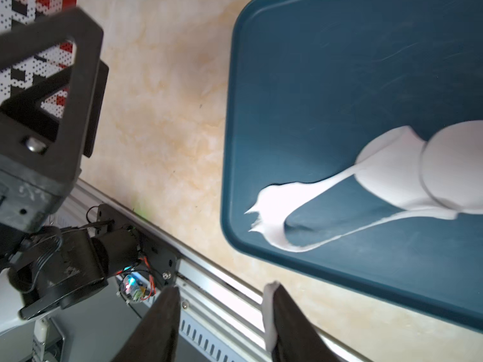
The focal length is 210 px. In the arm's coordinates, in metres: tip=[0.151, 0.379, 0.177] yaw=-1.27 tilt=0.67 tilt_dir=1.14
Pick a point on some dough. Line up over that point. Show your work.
Dough: at (276, 204)
Going straight down, the gripper lands at: (296, 225)
Gap right in the picture: about -0.021 m
Gap up in the picture: about 0.020 m
Picture right, in the arm's axes = (cos(yaw), sin(yaw)) = (cos(-1.27), sin(-1.27)) = (0.296, -0.955)
Picture up, in the arm's axes = (-sin(yaw), cos(yaw)) = (0.955, 0.296)
Move = gap right * picture right + gap up * picture up = -0.021 * (0.296, -0.955) + 0.020 * (0.955, 0.296) = (0.013, 0.026) m
Goal = tip + move = (0.151, 0.379) + (0.013, 0.026) = (0.164, 0.405) m
Length of the move = sqrt(0.013^2 + 0.026^2) = 0.029 m
Lined up before the move (within 0.02 m)? 0.029 >= 0.02, so no
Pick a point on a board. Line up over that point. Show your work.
Board: at (343, 57)
Going straight down, the gripper lands at: (296, 225)
Gap right in the picture: about 0.041 m
Gap up in the picture: about 0.156 m
Picture right, in the arm's axes = (cos(yaw), sin(yaw)) = (cos(-1.27), sin(-1.27)) = (0.296, -0.955)
Picture up, in the arm's axes = (-sin(yaw), cos(yaw)) = (0.955, 0.296)
Move = gap right * picture right + gap up * picture up = 0.041 * (0.296, -0.955) + 0.156 * (0.955, 0.296) = (0.161, 0.007) m
Goal = tip + move = (0.151, 0.379) + (0.161, 0.007) = (0.312, 0.386) m
Length of the move = sqrt(0.161^2 + 0.007^2) = 0.161 m
Lined up before the move (within 0.02 m)? 0.161 >= 0.02, so no
